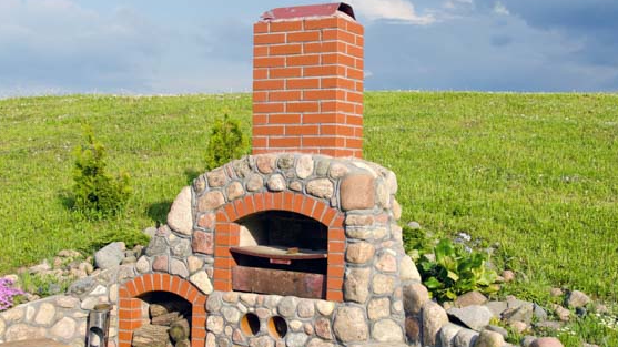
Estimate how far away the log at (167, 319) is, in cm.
775.4
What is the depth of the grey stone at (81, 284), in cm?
780.1
